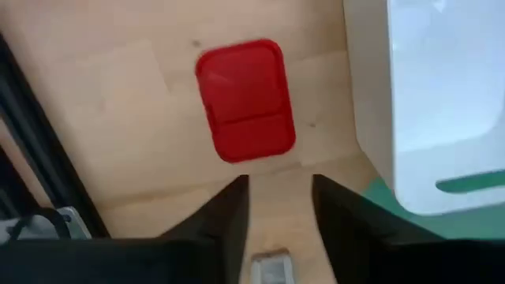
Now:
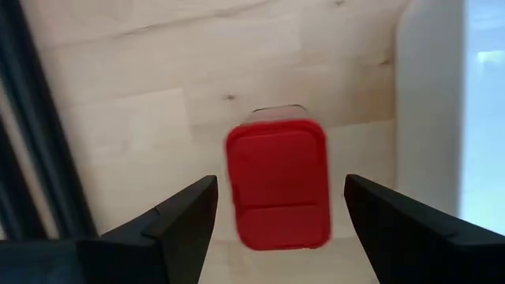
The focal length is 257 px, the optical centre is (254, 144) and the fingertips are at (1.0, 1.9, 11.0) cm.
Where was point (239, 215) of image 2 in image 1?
[215, 132]
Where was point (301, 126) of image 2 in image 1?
[260, 43]
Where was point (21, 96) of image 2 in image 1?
out of view
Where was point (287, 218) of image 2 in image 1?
[257, 128]
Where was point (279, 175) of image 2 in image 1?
[246, 90]
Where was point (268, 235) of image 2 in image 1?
[242, 146]
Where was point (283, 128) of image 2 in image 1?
[245, 48]
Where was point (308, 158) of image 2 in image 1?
[268, 71]
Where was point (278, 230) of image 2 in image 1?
[250, 141]
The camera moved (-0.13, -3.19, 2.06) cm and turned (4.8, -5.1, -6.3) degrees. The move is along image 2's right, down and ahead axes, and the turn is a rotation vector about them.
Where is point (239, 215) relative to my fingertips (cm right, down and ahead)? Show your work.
Same point in image 1: (215, 132)
Lens distortion: small
With the camera's turn undone = (215, 132) rotated by (-4.8, 5.1, 6.3) degrees = (239, 151)
Shift in y = 151 − 215 = -64 px
Pixels from centre = 151 − 144 = 7 px
Depth = (focal length × move down − pixels from centre × move ahead) ÷ shift = (257 × (-3.19) − 7 × 2.06) ÷ (-64) = (-819.83 − 14.42) ÷ (-64) = -834.25 ÷ (-64) = 13.0 cm
Right of the camera = (x − centre x) × depth ÷ focal length = (239 − 254) × 13.0 ÷ 257 = -0.8 cm
Down from the camera = (y − centre y) × depth ÷ focal length = (215 − 144) × 13.0 ÷ 257 = 3.6 cm
From the fingertips = (right, down, depth) − fingertips = (-0.8, 3.6, 13.0) − (1.0, 1.9, 11.0) = (-1.8, 1.7, 2.0) cm
Would the fingertips close on that exact spot? no
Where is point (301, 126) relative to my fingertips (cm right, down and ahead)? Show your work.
Same point in image 1: (260, 43)
Lens distortion: small
With the camera's turn undone = (260, 43) rotated by (-4.8, 5.1, 6.3) degrees = (292, 69)
Shift in y = 69 − 126 = -57 px
Pixels from centre = 69 − 144 = -75 px
Depth = (focal length × move down − pixels from centre × move ahead) ÷ shift = (257 × (-3.19) − (-75) × 2.06) ÷ (-57) = (-819.83 − (-154.5)) ÷ (-57) = -665.33 ÷ (-57) = 11.7 cm
Right of the camera = (x − centre x) × depth ÷ focal length = (301 − 254) × 11.7 ÷ 257 = 2.1 cm
Down from the camera = (y − centre y) × depth ÷ focal length = (126 − 144) × 11.7 ÷ 257 = -0.8 cm
From the fingertips = (right, down, depth) − fingertips = (2.1, -0.8, 11.7) − (1.0, 1.9, 11.0) = (1.1, -2.7, 0.7) cm
Would the fingertips close on that exact spot? no
